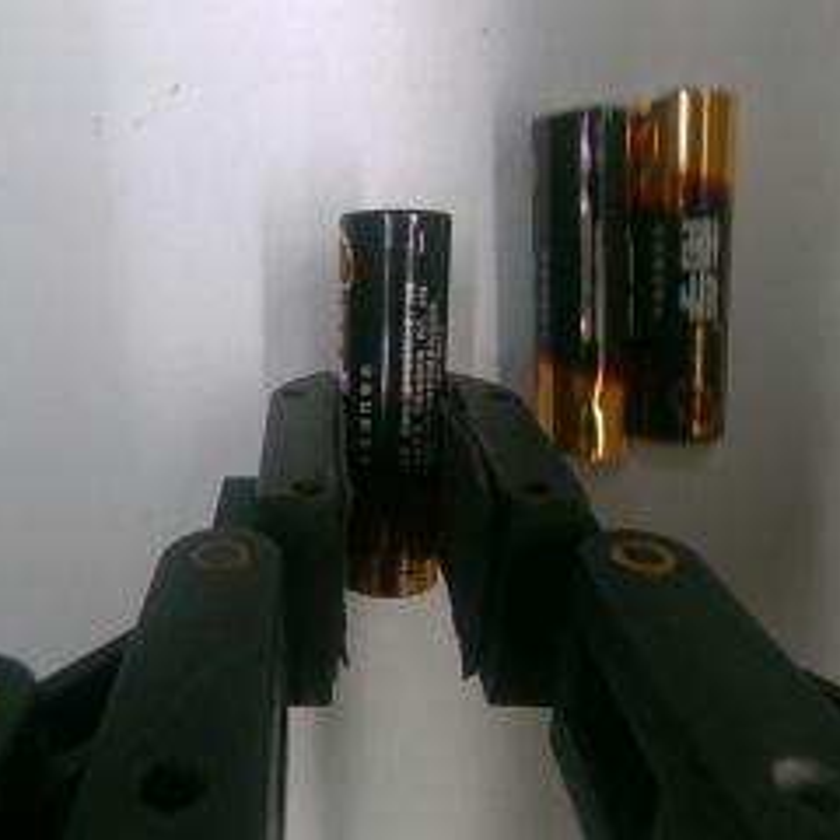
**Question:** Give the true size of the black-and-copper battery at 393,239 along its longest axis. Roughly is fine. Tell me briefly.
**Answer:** Approximately 0.05 m.

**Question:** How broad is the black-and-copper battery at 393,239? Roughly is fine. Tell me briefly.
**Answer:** Approximately 0.01 m.

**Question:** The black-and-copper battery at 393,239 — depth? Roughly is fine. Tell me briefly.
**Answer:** 0.09 m from the camera.

